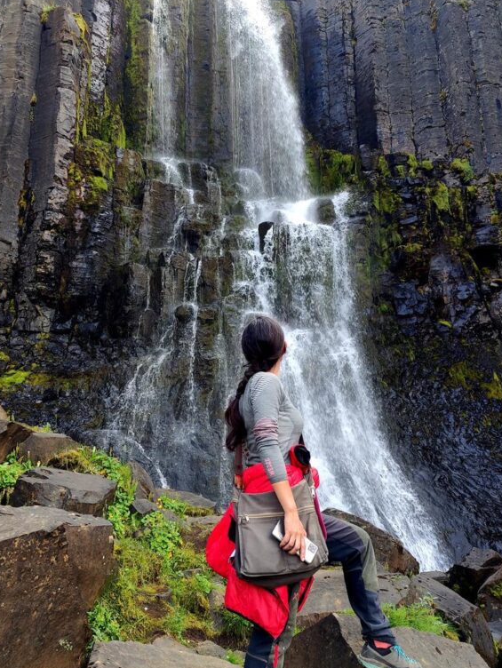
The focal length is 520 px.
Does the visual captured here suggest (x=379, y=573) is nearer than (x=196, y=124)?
Yes

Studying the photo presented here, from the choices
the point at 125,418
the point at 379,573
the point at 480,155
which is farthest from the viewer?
the point at 480,155

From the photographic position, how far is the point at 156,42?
2277 cm

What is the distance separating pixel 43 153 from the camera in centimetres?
1668

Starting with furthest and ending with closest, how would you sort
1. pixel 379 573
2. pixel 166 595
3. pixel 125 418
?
pixel 125 418
pixel 379 573
pixel 166 595

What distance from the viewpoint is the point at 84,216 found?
652 inches

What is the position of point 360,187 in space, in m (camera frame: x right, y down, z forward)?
(4.51, -6.07, 21.39)

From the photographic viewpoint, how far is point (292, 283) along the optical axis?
1676 centimetres

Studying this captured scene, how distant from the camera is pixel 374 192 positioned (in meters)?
19.8

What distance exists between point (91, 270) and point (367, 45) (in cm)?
1789

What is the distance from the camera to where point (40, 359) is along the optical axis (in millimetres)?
14950

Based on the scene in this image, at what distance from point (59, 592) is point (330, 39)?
1128 inches

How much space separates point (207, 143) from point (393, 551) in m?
19.5

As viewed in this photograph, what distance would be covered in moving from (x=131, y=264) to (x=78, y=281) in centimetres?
181

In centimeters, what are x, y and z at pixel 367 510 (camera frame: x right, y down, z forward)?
(259, 393, 1177)

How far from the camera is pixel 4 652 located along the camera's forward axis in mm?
2793

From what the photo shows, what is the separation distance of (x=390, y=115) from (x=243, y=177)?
7.28 metres

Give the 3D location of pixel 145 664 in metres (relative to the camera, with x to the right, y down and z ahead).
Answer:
(-0.64, 1.98, 3.13)

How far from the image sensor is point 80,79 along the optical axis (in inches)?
714

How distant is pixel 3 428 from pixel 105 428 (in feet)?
22.2

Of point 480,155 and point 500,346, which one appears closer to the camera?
point 500,346

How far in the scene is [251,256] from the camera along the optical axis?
16.8 metres

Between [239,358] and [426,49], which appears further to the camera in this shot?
[426,49]
